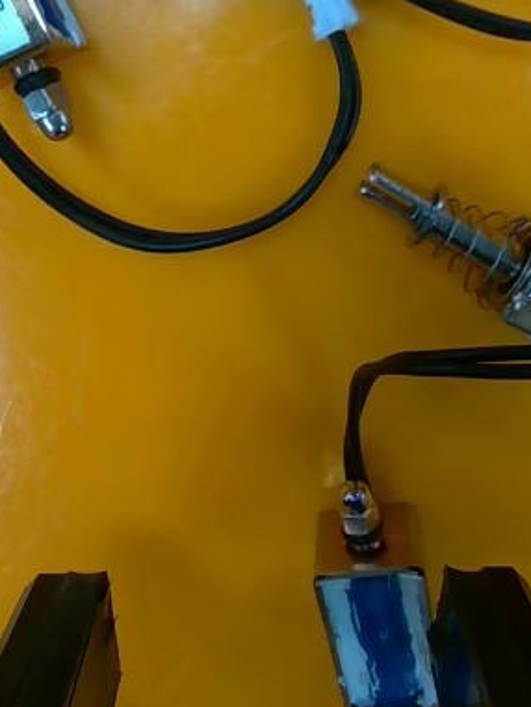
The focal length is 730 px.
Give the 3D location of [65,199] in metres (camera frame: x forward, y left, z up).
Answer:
(0.096, 0.027, 0.021)

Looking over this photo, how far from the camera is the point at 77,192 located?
101mm

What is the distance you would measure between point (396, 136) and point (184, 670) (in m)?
0.098

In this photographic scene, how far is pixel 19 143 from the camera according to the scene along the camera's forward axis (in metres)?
0.099

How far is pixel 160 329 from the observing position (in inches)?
4.32

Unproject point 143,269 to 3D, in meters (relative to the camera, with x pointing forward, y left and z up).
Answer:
(0.106, 0.018, 0.012)

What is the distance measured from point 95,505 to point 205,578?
0.072ft

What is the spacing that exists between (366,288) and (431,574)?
5.1 centimetres

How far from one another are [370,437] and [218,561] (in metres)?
0.034

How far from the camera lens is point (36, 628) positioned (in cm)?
9.5

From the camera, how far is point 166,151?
9.9cm

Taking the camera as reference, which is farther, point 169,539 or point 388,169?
point 169,539

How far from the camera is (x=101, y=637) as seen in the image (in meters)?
0.099

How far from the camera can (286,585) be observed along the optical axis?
127 millimetres

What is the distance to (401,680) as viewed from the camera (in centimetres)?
11.3

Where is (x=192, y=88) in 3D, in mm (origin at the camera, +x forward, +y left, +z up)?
(95, 10, 36)

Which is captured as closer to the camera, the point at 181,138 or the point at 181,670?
the point at 181,138

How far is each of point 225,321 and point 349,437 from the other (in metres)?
0.026

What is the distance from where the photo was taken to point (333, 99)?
0.095m

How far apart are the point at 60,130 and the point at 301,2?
0.035 m

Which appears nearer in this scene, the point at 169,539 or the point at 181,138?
the point at 181,138
